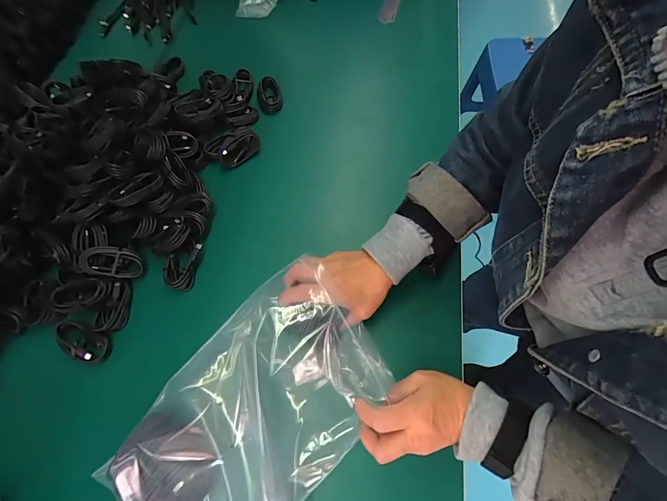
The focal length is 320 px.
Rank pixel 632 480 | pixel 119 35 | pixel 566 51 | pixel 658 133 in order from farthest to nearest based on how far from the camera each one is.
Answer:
pixel 119 35, pixel 632 480, pixel 566 51, pixel 658 133

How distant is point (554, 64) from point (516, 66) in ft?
3.68

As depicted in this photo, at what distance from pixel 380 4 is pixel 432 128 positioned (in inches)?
18.76

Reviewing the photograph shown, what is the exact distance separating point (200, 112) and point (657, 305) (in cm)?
59.2

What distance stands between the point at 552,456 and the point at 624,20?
30.0cm

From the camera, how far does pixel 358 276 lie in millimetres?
362

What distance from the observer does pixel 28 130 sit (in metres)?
0.53

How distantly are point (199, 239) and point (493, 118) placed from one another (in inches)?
16.29

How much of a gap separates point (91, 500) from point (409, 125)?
1151 mm

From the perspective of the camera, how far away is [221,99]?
0.55 m

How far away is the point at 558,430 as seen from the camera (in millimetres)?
265

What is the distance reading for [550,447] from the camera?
26.1 centimetres

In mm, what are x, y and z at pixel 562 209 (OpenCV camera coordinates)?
(124, -22, 173)

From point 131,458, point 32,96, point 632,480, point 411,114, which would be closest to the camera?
point 632,480

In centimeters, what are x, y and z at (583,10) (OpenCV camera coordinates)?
(15.4, -14.8, 19.6)

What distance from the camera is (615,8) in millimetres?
166

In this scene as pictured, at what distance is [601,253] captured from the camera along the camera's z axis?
0.20 meters

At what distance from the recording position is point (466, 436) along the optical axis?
291 mm

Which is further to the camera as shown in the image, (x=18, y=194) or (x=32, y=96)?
(x=32, y=96)

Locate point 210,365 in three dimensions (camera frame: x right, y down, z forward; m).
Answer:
(-0.157, 0.147, 0.405)

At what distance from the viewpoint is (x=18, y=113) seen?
606 mm

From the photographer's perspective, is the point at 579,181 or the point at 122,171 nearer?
the point at 579,181

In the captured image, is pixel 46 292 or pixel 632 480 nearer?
pixel 632 480
